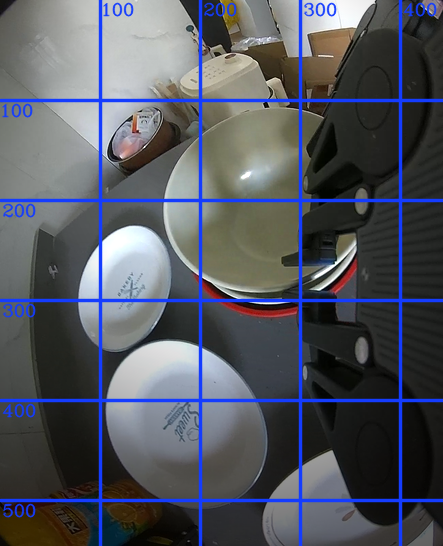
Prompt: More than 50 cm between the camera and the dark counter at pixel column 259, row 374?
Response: nope

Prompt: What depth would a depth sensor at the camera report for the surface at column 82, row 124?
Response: approx. 74.1 cm

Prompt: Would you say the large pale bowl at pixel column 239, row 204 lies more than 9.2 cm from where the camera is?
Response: yep

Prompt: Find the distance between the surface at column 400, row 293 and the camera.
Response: approx. 4.6 cm

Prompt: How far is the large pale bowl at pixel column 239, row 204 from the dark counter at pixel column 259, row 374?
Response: approx. 17.7 cm

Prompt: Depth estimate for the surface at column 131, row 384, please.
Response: approx. 28.6 cm

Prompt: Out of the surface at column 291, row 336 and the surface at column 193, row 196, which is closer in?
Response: the surface at column 193, row 196

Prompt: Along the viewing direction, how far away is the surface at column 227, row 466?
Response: approx. 22.7 cm

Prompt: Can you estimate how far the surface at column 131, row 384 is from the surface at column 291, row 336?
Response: approx. 20.4 cm

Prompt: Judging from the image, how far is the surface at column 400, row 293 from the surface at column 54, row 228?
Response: approx. 68.4 cm

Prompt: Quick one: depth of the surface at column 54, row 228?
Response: approx. 52.6 cm

